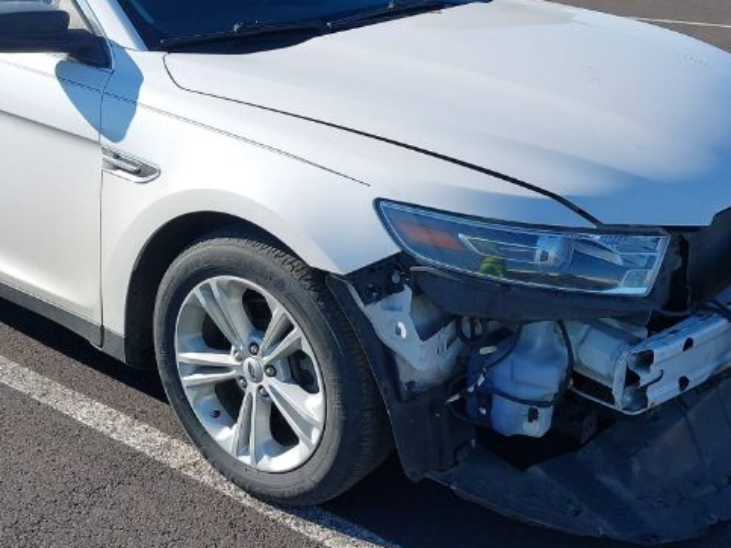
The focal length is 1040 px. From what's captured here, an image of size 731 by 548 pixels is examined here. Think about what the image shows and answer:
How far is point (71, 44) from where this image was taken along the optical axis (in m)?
2.97

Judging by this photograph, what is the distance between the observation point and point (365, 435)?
107 inches

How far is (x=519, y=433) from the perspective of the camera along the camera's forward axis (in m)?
2.62

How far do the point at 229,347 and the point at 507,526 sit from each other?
36.7 inches

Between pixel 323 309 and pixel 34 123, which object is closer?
pixel 323 309

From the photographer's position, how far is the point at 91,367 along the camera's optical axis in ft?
12.3

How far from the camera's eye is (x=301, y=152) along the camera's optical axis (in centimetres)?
262

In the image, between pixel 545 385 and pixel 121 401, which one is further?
pixel 121 401

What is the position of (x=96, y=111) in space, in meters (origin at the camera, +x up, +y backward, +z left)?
(0.48, -2.99, 0.80)

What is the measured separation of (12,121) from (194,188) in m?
0.85

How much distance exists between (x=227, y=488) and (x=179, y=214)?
84 cm

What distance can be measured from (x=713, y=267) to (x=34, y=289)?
209 cm

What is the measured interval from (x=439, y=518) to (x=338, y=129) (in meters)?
1.14

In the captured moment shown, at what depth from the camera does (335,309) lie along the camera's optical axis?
104 inches

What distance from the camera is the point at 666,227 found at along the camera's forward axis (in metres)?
2.57

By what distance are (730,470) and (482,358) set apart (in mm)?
830

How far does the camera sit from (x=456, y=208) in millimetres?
2474

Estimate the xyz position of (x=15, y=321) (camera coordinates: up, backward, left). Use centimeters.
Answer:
(-19, -406, 140)

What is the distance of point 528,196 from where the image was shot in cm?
247

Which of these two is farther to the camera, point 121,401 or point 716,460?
point 121,401

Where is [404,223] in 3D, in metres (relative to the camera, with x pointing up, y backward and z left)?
(0.12, -2.50, -0.09)
